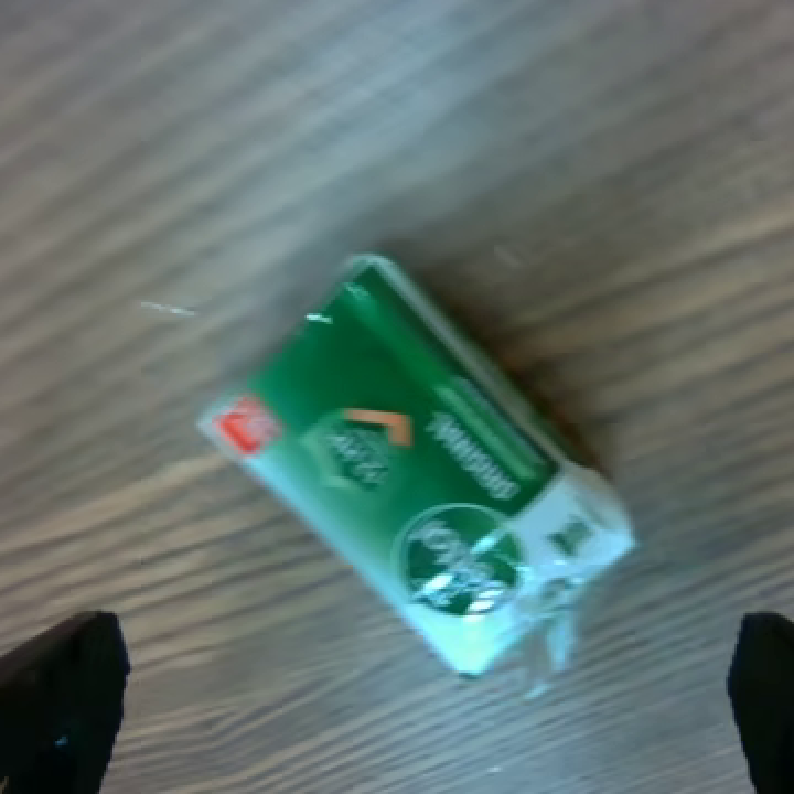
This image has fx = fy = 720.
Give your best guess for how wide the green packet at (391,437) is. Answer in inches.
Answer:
2.1 inches
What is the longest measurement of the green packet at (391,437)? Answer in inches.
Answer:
3.4 inches
